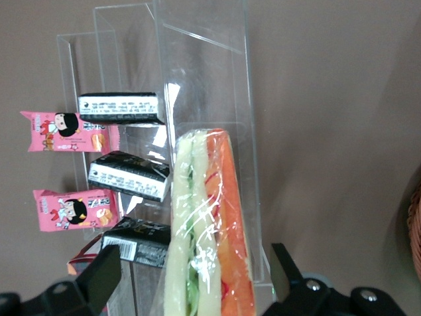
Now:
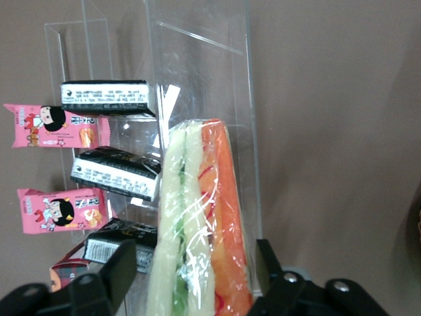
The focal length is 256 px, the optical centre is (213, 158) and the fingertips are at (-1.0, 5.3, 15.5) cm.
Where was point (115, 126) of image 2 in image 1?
[124, 131]
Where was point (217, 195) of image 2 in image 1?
[222, 198]
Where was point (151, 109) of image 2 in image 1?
[160, 119]
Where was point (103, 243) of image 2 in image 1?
[118, 239]
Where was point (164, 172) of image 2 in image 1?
[175, 177]
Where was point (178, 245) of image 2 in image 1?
[189, 241]
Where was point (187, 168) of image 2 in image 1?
[195, 174]
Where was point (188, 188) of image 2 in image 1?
[196, 191]
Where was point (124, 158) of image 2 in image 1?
[136, 162]
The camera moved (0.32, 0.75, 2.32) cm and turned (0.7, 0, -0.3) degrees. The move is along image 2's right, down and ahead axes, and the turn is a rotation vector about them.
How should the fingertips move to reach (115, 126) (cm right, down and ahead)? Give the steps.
Same point in image 1: (124, 131)
Lens distortion: small
Corrected for the turn = (124, 131) rotated by (-0.7, 0, 0.3) degrees = (124, 134)
Shift in x = 124 - 115 = 9 px, too small to triangulate
Estimated depth ≈ 32.5 cm
Right of the camera = (x - centre x) · depth / focal length = (115 - 213) · 32.5 / 256 = -12.4 cm
Down from the camera = (y - centre y) · depth / focal length = (126 - 158) · 32.5 / 256 = -4.1 cm
From the fingertips = (right, down, depth) - fingertips = (-12.4, -4.1, 32.5) - (-1.0, 5.3, 15.5) = (-11.4, -9.4, 17.0) cm
Is that point where the fingertips would close? no
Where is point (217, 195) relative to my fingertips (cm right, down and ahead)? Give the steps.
Same point in image 1: (222, 198)
Lens distortion: small
Corrected for the turn = (222, 198) rotated by (-0.7, 0, 0.3) degrees = (222, 201)
Shift in y = 201 - 195 = 6 px, too small to triangulate
Estimated depth ≈ 15.1 cm
Right of the camera = (x - centre x) · depth / focal length = (217 - 213) · 15.1 / 256 = 0.2 cm
Down from the camera = (y - centre y) · depth / focal length = (195 - 158) · 15.1 / 256 = 2.2 cm
From the fingertips = (right, down, depth) - fingertips = (0.2, 2.2, 15.1) - (-1.0, 5.3, 15.5) = (1.2, -3.1, -0.4) cm
Is that point where the fingertips would close? no
